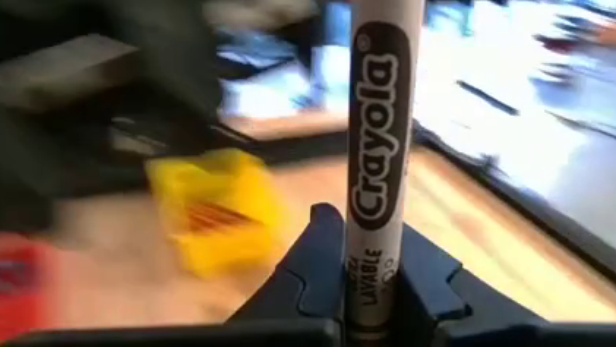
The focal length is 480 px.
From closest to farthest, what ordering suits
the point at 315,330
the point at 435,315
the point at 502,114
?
the point at 315,330 → the point at 435,315 → the point at 502,114

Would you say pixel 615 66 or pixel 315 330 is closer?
pixel 315 330

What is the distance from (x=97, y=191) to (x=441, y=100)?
10.364ft

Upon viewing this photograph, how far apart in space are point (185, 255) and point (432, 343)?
482mm

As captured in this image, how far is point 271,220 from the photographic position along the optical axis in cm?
53.0

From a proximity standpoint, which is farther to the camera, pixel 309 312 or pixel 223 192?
pixel 223 192

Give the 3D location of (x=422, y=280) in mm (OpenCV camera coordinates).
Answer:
(17, 16, 71)

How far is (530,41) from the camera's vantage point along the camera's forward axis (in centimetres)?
405.7

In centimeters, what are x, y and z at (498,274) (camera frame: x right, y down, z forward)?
(20.9, 11.0, 52.2)

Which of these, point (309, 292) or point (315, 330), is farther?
point (309, 292)

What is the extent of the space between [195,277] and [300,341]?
1.592ft

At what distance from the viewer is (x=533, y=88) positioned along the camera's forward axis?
3.743 meters

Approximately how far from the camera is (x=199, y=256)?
49.9cm

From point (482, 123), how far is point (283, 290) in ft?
10.702

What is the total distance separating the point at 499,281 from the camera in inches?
20.10

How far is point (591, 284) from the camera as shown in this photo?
0.512 metres

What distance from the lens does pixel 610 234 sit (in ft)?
6.884

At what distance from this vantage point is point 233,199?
0.598 m

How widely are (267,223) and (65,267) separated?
213 mm

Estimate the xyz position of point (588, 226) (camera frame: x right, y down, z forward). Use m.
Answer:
(1.286, 0.240, 2.146)

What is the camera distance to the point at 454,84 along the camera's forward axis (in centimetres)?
375.6

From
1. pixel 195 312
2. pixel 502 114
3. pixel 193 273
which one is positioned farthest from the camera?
pixel 502 114

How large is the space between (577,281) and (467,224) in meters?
0.136
